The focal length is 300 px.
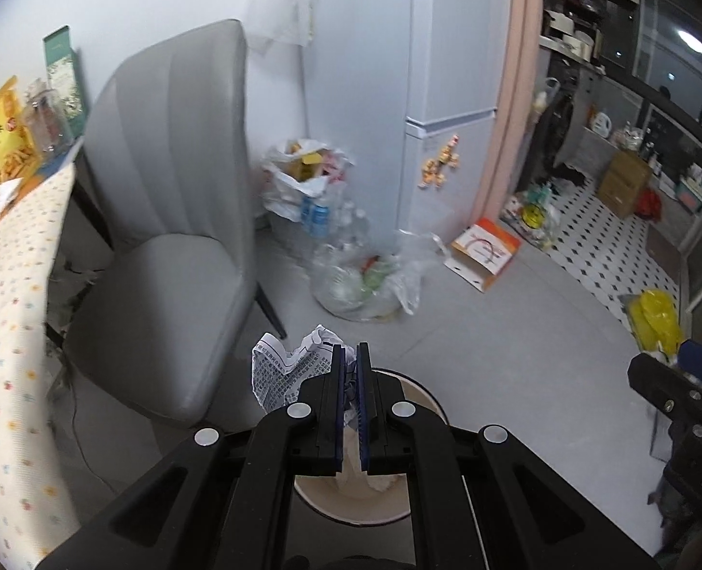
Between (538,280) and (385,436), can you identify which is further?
(538,280)

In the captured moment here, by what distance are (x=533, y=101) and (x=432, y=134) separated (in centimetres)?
68.2

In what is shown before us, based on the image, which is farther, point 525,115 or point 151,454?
point 525,115

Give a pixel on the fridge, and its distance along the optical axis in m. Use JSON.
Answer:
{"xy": [449, 90], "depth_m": 0.617}

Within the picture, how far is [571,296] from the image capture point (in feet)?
3.408

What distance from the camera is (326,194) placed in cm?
88.7

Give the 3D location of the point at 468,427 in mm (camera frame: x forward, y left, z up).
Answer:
(762, -348, -423)

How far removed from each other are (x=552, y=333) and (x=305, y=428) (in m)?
1.179

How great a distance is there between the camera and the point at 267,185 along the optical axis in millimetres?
988

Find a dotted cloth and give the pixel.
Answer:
(5, 307)

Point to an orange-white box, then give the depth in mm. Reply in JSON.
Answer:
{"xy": [485, 251], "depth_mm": 1037}

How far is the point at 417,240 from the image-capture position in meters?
0.806

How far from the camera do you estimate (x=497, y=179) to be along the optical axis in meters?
1.028

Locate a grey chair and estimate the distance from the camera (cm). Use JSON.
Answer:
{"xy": [169, 239], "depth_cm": 61.6}

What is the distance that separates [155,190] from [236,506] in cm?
72.0

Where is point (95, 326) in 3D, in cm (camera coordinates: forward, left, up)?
(45.3, 54.1, -9.3)

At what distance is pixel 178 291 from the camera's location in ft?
1.700

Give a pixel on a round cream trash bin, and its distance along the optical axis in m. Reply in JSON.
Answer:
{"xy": [425, 394], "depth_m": 0.420}

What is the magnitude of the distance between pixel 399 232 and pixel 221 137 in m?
0.568

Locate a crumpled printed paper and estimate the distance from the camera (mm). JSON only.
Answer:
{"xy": [285, 370], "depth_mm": 131}

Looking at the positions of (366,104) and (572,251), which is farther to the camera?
(572,251)

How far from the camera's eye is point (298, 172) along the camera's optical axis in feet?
3.154

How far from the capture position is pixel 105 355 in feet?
1.369
